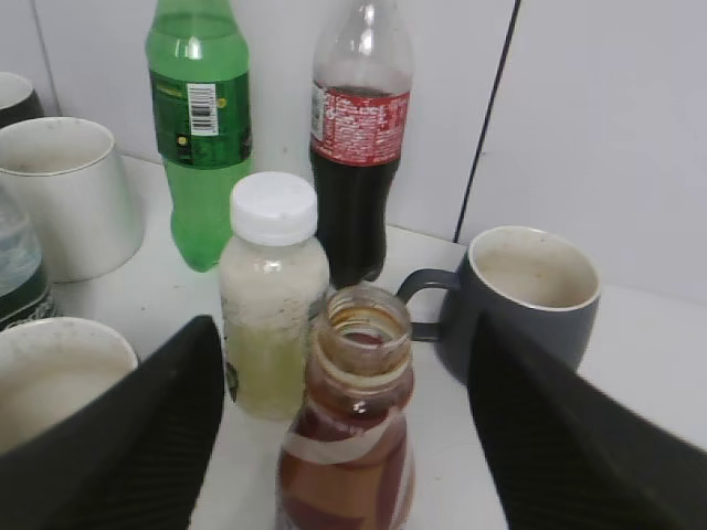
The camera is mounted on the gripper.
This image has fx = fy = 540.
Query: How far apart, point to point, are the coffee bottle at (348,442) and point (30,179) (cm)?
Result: About 26.8 cm.
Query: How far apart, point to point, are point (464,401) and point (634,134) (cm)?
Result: About 20.9 cm.
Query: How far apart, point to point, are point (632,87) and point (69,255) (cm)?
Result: About 38.5 cm.
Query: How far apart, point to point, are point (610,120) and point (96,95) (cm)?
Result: About 42.3 cm.
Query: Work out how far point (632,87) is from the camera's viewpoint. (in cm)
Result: About 34.7 cm.
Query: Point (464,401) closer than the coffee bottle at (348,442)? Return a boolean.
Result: False
